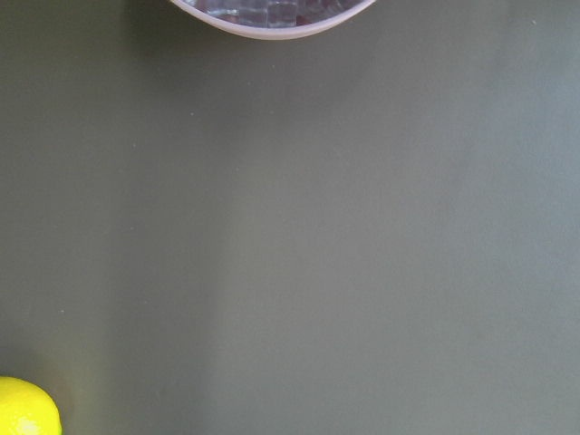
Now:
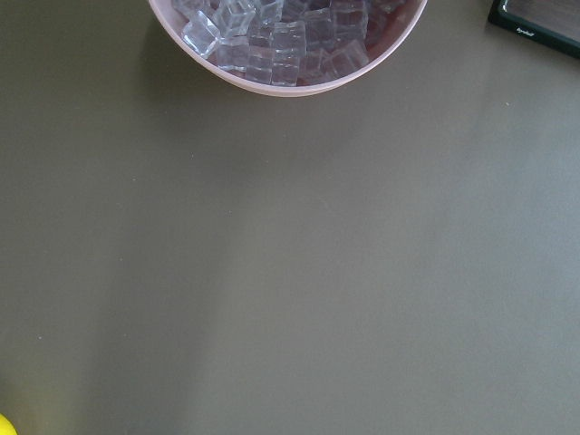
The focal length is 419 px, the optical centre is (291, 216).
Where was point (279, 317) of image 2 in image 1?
[300, 275]
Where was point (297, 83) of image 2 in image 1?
[297, 23]
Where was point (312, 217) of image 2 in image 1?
[325, 168]
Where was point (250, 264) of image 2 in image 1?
[265, 223]
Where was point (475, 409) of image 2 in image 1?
[505, 349]
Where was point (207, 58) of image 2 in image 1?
[193, 4]
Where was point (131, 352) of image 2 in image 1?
[156, 320]
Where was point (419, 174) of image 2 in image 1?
[438, 111]
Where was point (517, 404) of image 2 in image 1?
[548, 341]
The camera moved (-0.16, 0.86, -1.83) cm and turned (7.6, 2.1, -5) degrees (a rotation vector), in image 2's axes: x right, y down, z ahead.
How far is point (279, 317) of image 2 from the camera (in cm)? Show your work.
Same point in image 1: (300, 275)
Lens distortion: small
With the camera's turn undone = (300, 275) rotated by (-7.6, -2.1, 5) degrees = (277, 333)
Parallax in y = 333 - 317 = 16 px
Pixels from centre = 333 - 216 = 117 px
Depth = (focal length × move down - pixels from centre × move ahead) / parallax = (419 × 0.86 - 117 × (-1.83)) / 16 = (360.34 - (-214.11)) / 16 = 574.45 / 16 = 35.9 cm
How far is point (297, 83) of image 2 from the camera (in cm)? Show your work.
Same point in image 1: (297, 23)
Lens distortion: small
With the camera's turn undone = (297, 23) rotated by (-7.6, -2.1, 5) degrees = (295, 87)
Parallax in y = 87 - 83 = 4 px, too small to triangulate
Depth by eye ≈ 31.7 cm
